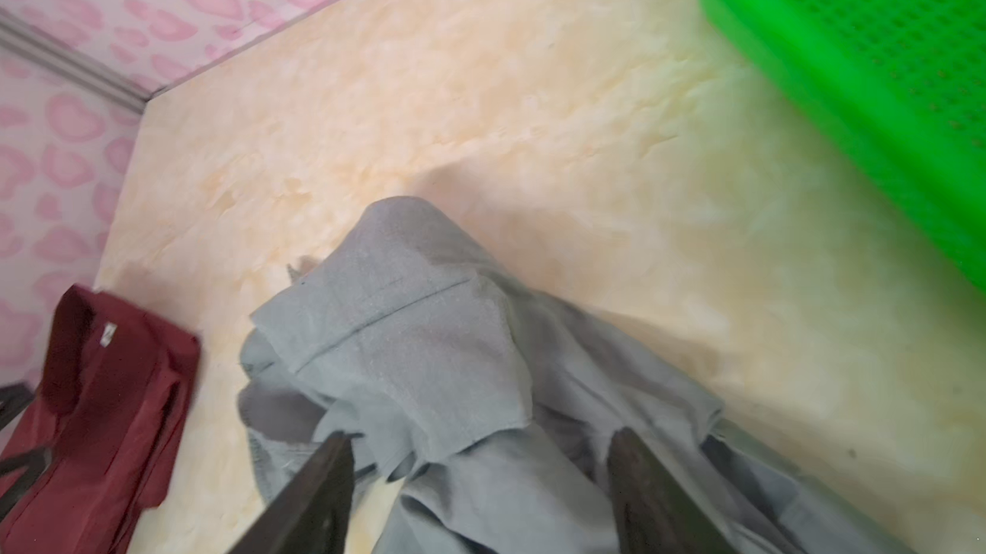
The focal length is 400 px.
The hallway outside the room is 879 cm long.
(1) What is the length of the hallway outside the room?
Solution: 879 cm
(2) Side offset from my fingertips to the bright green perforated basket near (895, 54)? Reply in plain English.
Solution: From here, 236 mm right.
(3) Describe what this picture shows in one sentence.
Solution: A crumpled gray cloth lies on a cream mottled surface between two dark gripper fingers, with a dark red cloth at the left and a bright green perforated plastic item at the upper right.
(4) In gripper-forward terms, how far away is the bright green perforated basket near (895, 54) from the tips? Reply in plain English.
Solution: 173 mm along the approach axis.
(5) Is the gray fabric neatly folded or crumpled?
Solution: The gray fabric is crumpled in a loose heap.
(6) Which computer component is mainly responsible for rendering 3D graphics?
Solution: The graphics card (GPU)
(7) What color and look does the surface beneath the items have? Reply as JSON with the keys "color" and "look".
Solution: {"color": "cream", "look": "mottled, like marble or stone"}
